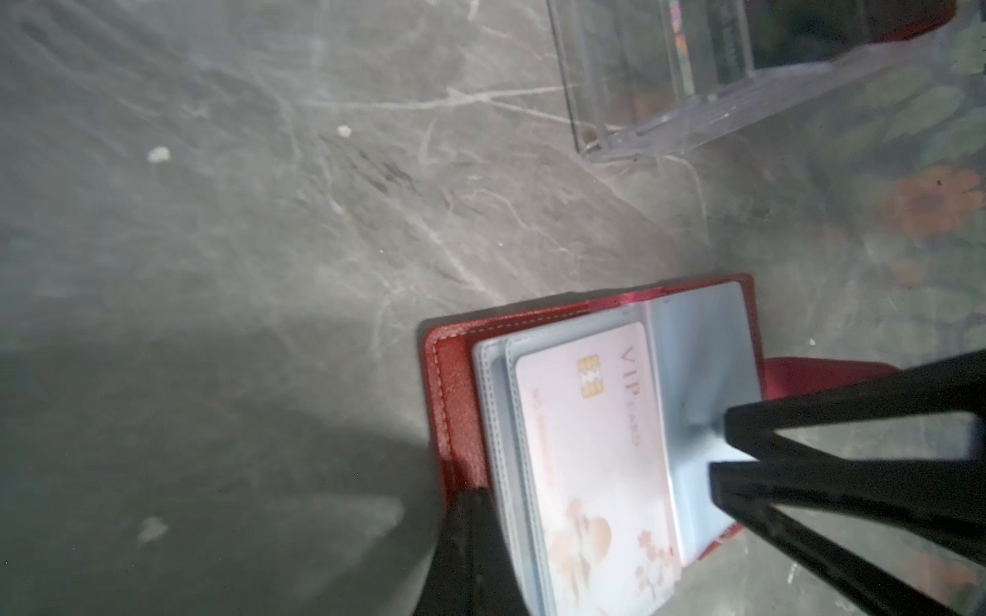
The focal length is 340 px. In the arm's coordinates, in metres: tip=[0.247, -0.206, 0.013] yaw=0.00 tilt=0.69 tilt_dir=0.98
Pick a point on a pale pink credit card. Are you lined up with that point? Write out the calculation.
Pale pink credit card: pixel (590, 411)
Spot straight below the gripper: (461, 498)
Gap right in the picture ≈ 0.040 m
Gap up in the picture ≈ 0.022 m
Picture right, in the arm's axes = (cos(yaw), sin(yaw)) = (cos(0.00), sin(0.00)) = (1.000, 0.000)
Picture up, in the arm's axes = (-sin(yaw), cos(yaw)) = (0.000, 1.000)
Move = gap right · picture right + gap up · picture up = 0.040 · (1.000, 0.000) + 0.022 · (0.000, 1.000) = (0.040, 0.022) m
Goal = tip + move = (0.247, -0.206) + (0.040, 0.022) = (0.287, -0.184) m
Distance to move = √(0.040² + 0.022²) = 0.046 m
Lined up (within 0.02 m)? 0.046 ≥ 0.02, so no
